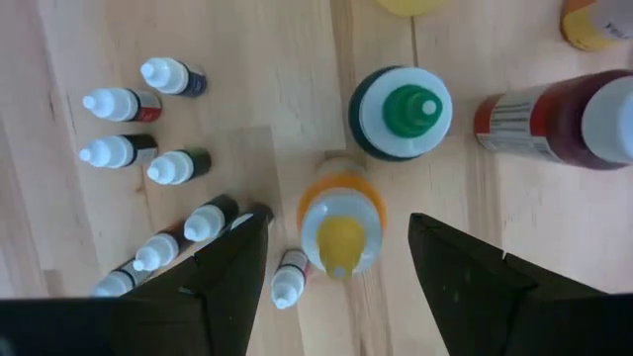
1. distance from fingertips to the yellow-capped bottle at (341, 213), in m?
0.011 m
